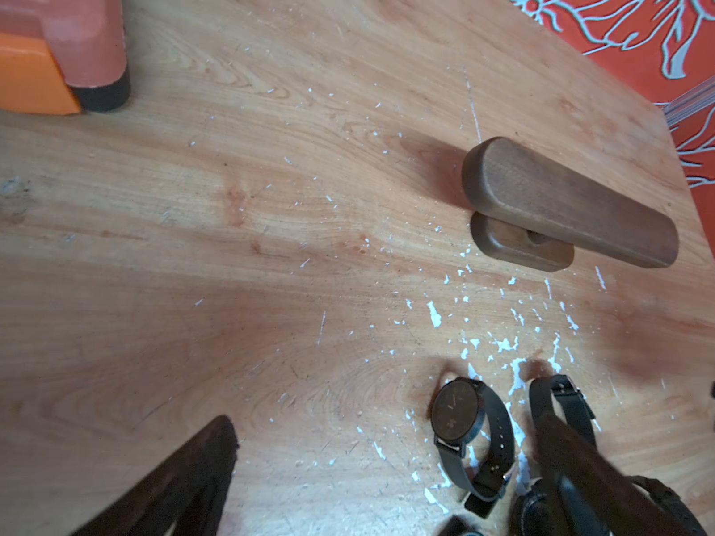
From the round-faced watch at (x=457, y=412) to pixel (x=673, y=35) it is seventy-seven centimetres.
Of pixel (x=38, y=291) and the round-faced watch at (x=457, y=412), the camera is closer to pixel (x=38, y=291).
The z-distance from the camera to pixel (x=464, y=76) is thirty-four centimetres.
The camera is separated from pixel (x=338, y=189) by twenty-four centimetres.
In the real scene, pixel (x=103, y=190) and pixel (x=475, y=190) are separated by twenty-two centimetres, point to point.
In this image, the depth of pixel (x=475, y=190) is roughly nineteen centimetres.
From the camera's viewpoint, the farther of pixel (x=678, y=263) and pixel (x=673, y=35) is pixel (x=673, y=35).
The vector from pixel (x=464, y=76) to pixel (x=338, y=189) has a length of twenty-three centimetres.
